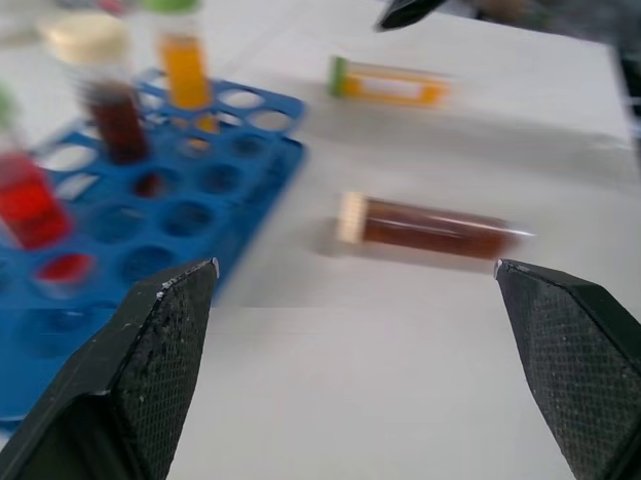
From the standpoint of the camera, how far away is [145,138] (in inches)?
9.34

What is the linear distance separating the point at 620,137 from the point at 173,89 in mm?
403

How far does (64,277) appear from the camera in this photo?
184 millimetres

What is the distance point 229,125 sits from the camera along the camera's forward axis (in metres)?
0.276

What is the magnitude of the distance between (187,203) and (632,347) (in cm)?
20.4

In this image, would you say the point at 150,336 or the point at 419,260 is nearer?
the point at 150,336

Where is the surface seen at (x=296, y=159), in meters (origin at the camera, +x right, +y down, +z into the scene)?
(-0.019, -0.063, 0.317)

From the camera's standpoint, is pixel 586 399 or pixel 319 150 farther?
pixel 319 150

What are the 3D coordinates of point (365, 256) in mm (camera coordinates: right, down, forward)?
(29, 11, 261)

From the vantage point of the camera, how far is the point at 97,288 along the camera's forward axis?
7.15 inches

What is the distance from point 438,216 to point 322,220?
3.03 inches

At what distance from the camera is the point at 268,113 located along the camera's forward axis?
323 millimetres

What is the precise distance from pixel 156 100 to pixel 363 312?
8.09 inches

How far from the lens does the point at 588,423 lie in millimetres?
67

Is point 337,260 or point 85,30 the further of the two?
point 337,260

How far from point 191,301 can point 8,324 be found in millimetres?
142

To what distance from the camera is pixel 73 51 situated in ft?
0.603

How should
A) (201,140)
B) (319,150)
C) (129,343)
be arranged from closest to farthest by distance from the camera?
1. (129,343)
2. (201,140)
3. (319,150)

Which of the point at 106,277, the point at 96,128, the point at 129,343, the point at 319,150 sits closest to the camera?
the point at 129,343

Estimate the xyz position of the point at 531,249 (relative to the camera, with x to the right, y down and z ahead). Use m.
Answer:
(0.143, 0.007, 0.274)

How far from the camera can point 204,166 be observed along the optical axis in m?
0.241

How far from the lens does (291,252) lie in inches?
10.21

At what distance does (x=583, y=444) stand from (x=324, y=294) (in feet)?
0.579
